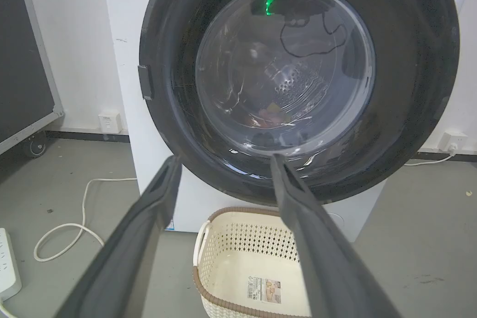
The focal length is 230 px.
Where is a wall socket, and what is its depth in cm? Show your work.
Pixel: (453, 137)
Edge pixels: (442, 137), (462, 146)
Size in the image = √((462 − 442)² + (146 − 137)²) = 22 px
True size ≈ 10.2 cm
Depth = focal length × true size / size in the image = 230 × 10.2 / 22 = 106.6 cm
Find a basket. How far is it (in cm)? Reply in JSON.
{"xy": [247, 271], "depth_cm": 59.1}
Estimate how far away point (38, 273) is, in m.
0.565
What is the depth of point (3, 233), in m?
0.632
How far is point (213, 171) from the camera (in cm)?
49.9
